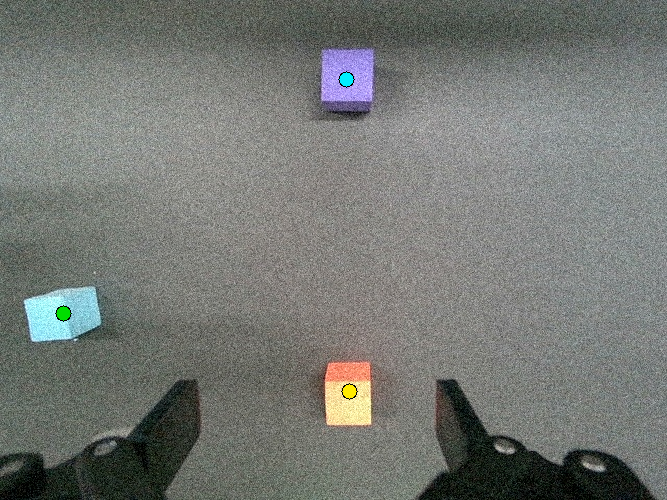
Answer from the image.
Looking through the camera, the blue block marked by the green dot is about 53.7 centimeters away.
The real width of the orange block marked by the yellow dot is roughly 6.2 centimeters.
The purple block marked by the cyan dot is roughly 6.3 centimeters across.
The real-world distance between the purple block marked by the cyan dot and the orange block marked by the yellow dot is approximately 39.7 centimeters.
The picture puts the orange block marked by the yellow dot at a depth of 53.4 centimeters.
